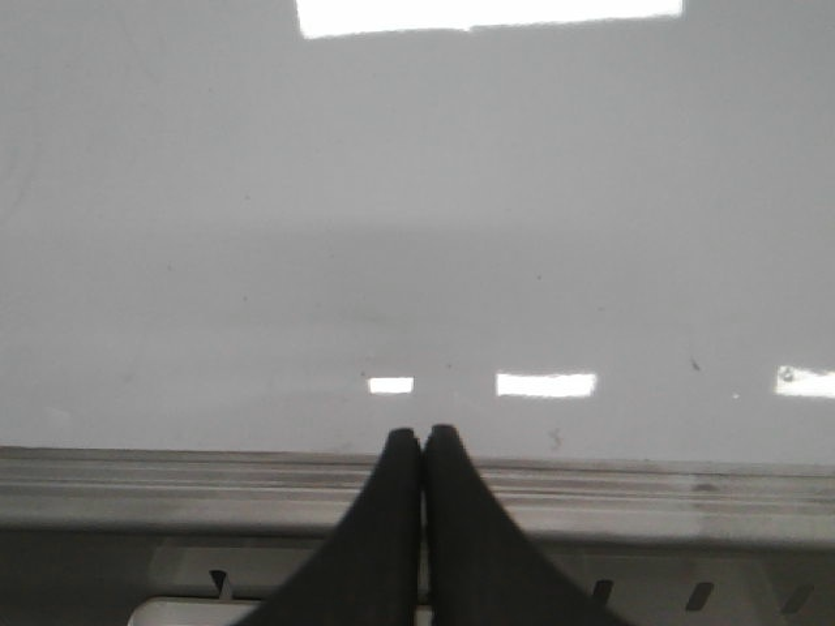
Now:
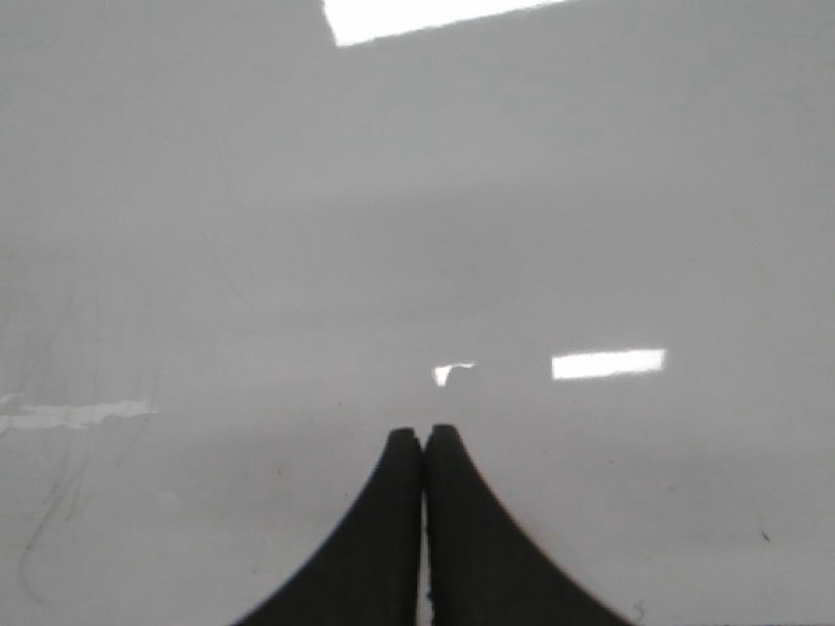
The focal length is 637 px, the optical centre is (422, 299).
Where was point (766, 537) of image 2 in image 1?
[698, 371]
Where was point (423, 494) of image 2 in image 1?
on the gripper
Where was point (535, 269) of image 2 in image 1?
[482, 69]
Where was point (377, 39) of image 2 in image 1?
out of view
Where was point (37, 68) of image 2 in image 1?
out of view
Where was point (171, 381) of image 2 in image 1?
[52, 155]
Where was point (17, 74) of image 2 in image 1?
out of view
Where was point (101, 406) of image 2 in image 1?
out of view
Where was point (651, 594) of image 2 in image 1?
[571, 426]
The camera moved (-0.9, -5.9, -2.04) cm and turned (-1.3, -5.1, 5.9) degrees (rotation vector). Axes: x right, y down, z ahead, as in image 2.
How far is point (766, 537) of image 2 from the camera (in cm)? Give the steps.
Same point in image 1: (698, 371)
Lens distortion: small
Corrected for the turn = (698, 371) rotated by (1.3, 5.1, -5.9) degrees = (773, 326)
Shift in y = 326 - 537 = -211 px
Pixels from centre = 326 - 299 = 27 px
Depth = (focal length · move down - pixels from centre · move ahead) / shift = (637 · (-5.9) - 27 · (-2.04)) / (-211) = (-3758.3 - (-55.08)) / (-211) = -3703.22 / (-211) = 17.6 cm
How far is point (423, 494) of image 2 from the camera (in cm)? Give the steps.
Same point in image 1: it moves with the camera, so can't triangulate
Depth ≈ 8.9 cm
